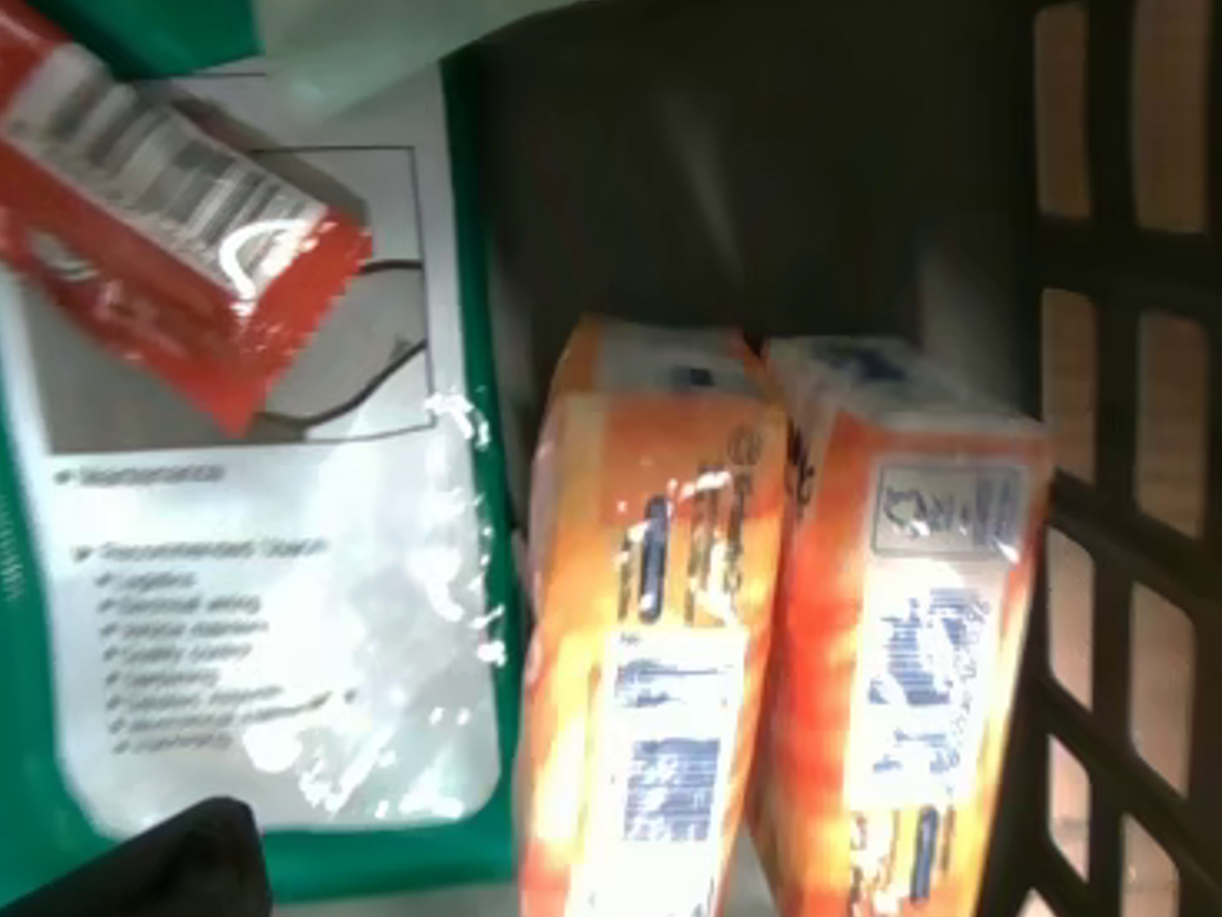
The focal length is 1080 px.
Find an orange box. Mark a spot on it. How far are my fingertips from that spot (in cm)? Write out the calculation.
Where the fingertips would meet: at (742, 863), depth: about 9.5 cm
Orange box: at (659, 506), depth: about 12.0 cm
Ahead = object depth - fingertip depth = 12.0 - 9.5 = 2.5 cm
Right of the fingertips: about -1.0 cm
Down from the fingertips: about -3.1 cm
Straight-line distance = sqrt(ahead^2 + right^2 + down^2) = sqrt(2.5^2 + (-1.0)^2 + (-3.1)^2) = 4.1 cm
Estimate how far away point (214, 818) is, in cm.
9.1
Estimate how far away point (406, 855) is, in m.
0.179
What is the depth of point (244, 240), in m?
0.135
